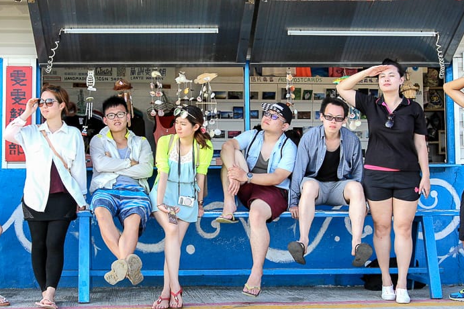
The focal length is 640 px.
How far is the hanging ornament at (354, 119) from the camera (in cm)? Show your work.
Edges: (356, 109), (352, 131)
Real size ≈ 23.7 cm
Apparent size = √((356 − 352)² + (131 − 109)²) = 22 px
Depth = focal length × real size ÷ apparent size = 640 × 23.7 ÷ 22 = 689.5 cm
